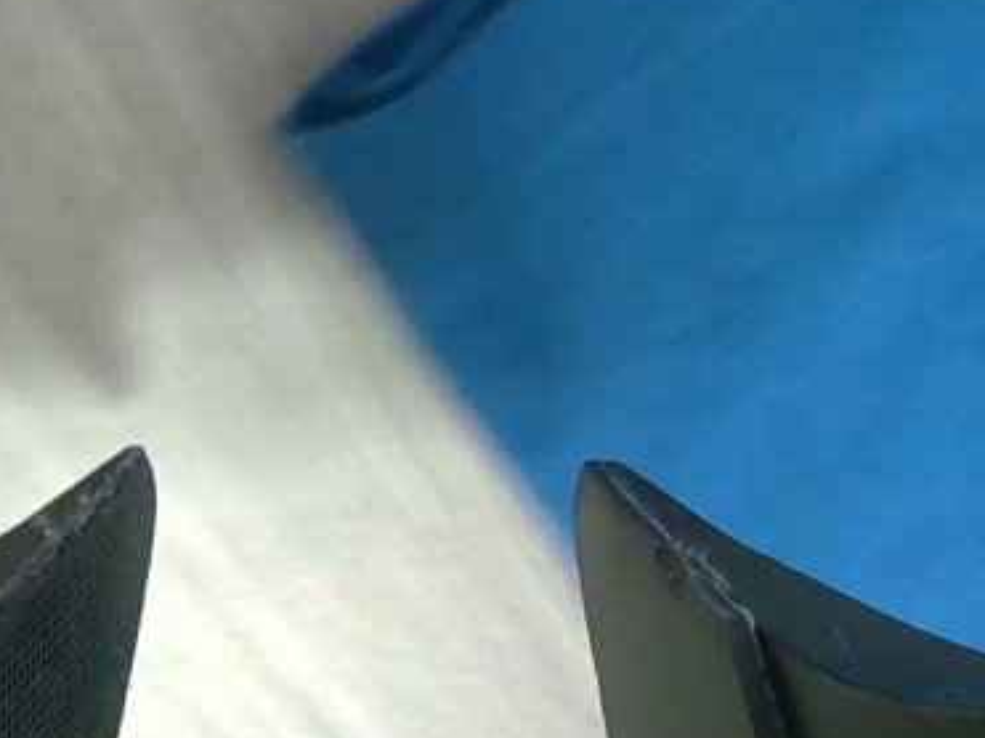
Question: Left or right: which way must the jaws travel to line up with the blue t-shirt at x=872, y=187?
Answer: right

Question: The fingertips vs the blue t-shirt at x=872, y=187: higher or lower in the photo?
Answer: lower

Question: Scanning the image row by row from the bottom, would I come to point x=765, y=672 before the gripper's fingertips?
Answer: yep

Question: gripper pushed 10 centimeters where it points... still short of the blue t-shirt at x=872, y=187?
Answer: nope

